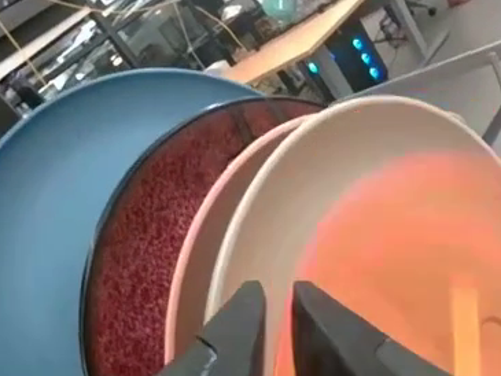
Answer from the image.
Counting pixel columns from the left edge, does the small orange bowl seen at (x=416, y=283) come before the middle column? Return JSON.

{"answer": "no"}

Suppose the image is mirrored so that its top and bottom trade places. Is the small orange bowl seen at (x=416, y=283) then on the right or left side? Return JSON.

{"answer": "right"}

